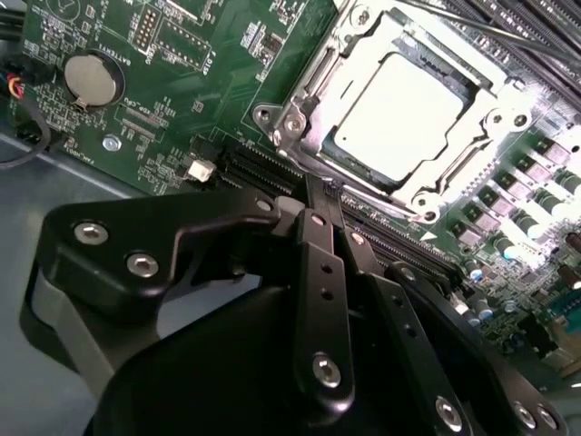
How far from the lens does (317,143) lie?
0.495ft

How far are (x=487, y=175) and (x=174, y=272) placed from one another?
0.495 feet

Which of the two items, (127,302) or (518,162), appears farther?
(518,162)

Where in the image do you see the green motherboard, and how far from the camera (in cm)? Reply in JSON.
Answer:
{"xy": [118, 136], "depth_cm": 15.9}

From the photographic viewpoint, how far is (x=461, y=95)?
0.465 feet

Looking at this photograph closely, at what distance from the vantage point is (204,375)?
6.1 centimetres

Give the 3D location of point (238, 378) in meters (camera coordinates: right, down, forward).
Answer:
(-0.009, 0.029, 0.064)

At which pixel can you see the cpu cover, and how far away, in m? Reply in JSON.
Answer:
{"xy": [494, 123], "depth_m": 0.147}

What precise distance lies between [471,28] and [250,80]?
8.7 cm

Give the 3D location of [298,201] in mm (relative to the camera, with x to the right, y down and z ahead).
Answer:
(4, -6, 148)

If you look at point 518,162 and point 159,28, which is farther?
point 518,162

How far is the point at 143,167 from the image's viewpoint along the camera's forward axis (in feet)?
0.547

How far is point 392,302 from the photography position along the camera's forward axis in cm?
9.2

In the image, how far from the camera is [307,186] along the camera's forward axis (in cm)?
14.5

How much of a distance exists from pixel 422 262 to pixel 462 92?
0.088m

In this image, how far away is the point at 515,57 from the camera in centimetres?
13.9

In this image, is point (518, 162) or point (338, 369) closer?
point (338, 369)

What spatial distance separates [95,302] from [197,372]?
24mm

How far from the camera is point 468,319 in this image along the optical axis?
0.206 meters
